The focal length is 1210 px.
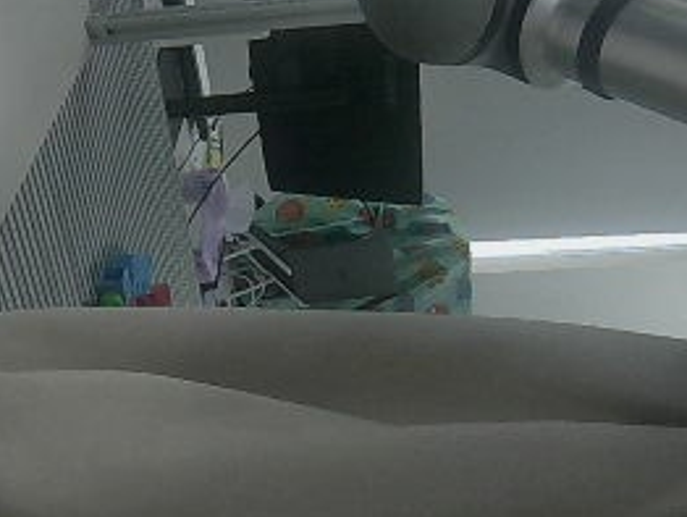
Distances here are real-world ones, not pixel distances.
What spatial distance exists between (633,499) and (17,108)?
0.79 metres

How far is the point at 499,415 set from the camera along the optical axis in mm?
748

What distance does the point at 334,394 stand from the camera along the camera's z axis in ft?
2.46

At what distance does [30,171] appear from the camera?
4.228ft

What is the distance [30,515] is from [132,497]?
6.1 cm

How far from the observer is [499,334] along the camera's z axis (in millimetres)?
756

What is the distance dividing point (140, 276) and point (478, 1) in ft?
2.78

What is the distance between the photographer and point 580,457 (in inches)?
27.94

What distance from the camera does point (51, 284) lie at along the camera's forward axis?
4.372 feet

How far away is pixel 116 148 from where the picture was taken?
1.66 metres

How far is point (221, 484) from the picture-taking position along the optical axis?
67.3cm

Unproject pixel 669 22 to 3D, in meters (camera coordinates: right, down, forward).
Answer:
(0.237, -0.171, 0.910)

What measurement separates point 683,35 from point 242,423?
450 millimetres

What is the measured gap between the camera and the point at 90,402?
673 millimetres

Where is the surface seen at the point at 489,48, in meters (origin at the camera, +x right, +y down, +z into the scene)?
(0.119, -0.171, 1.012)

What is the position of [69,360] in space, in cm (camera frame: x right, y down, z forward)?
(-16.9, 6.3, 73.6)
